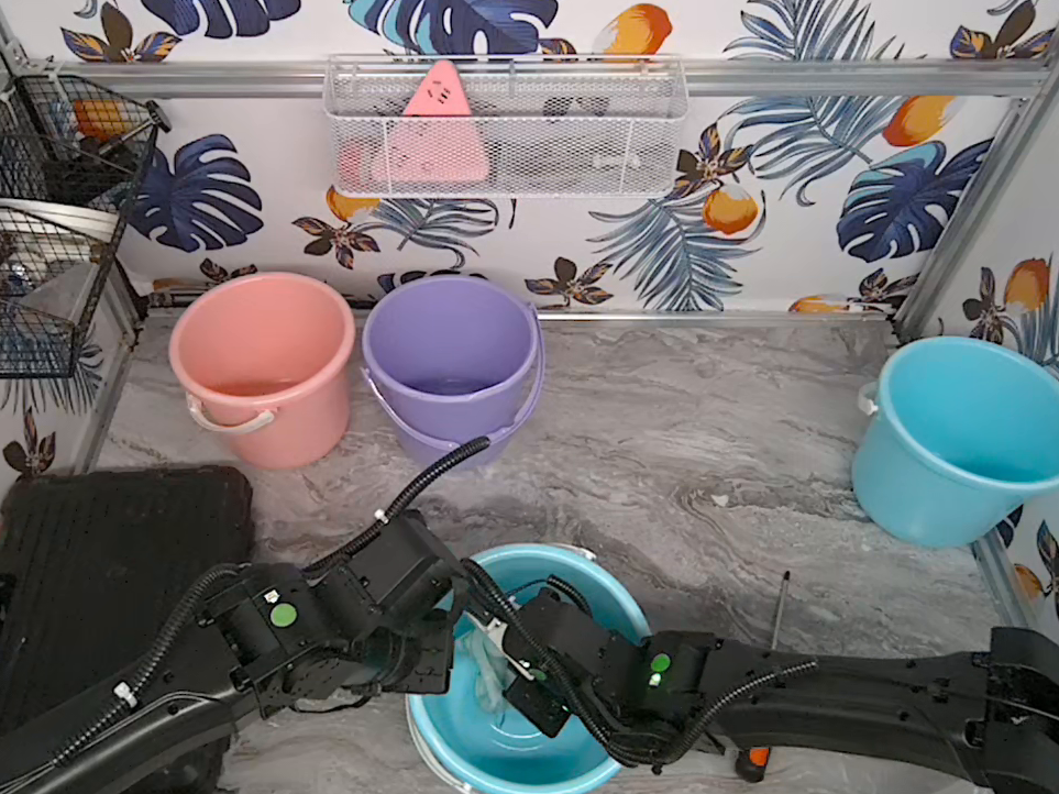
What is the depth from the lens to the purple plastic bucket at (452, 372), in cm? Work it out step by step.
Physical span ≈ 21.2 cm
Edges: (360, 372), (543, 372)
Span in the image = 543 − 360 = 183 px
Focal length ≈ 820 px
Distance = focal length × physical span / span in the image = 820 × 21.2 / 183 = 95.0 cm
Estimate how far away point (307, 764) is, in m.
0.84
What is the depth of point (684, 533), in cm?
101.1
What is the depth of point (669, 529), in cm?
101.7
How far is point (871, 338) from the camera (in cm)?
122.6
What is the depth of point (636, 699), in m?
0.61
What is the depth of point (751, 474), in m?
1.07
